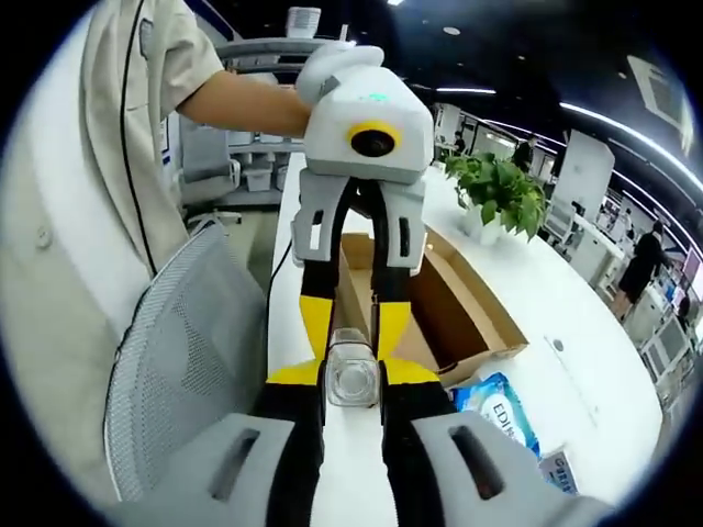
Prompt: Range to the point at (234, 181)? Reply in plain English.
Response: That's 175.8 cm.

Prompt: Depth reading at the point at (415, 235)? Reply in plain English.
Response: Approximately 15.0 cm.

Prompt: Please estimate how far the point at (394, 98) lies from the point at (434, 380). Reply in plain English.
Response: 12.8 cm or so.

